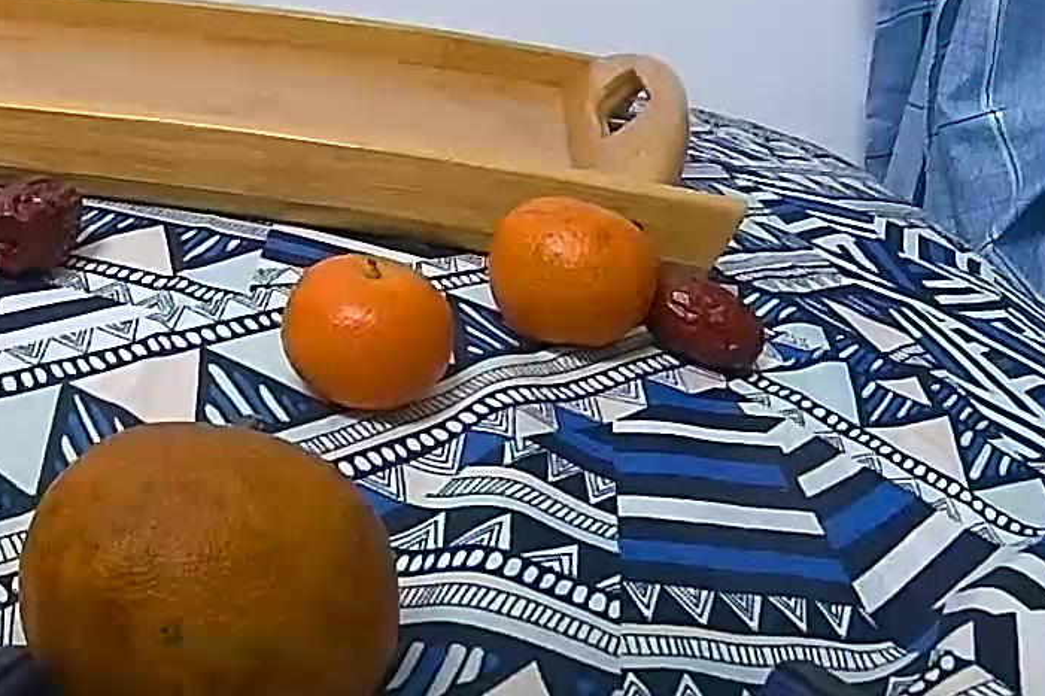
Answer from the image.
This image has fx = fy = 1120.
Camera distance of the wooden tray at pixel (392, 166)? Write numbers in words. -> thirty centimetres
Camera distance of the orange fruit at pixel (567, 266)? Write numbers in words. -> twenty-five centimetres
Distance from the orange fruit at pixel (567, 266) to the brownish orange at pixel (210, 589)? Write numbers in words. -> fifteen centimetres
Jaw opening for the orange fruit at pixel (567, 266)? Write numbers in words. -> four centimetres
